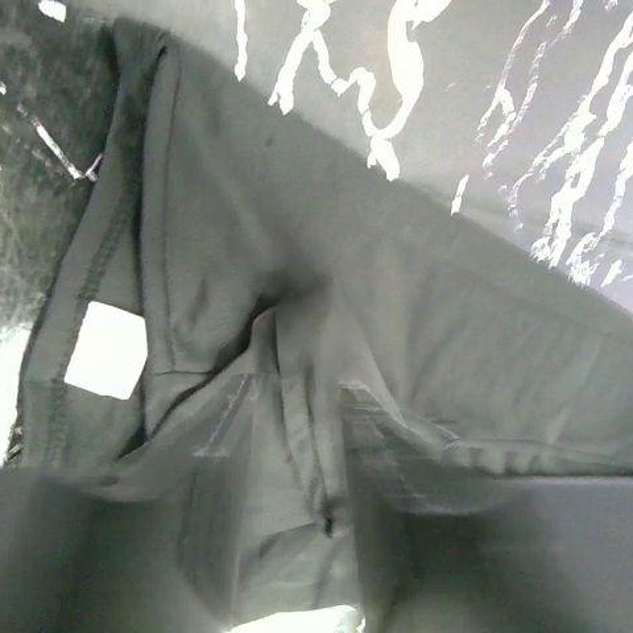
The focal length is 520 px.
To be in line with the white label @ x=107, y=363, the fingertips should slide 0.07 metres to the left.
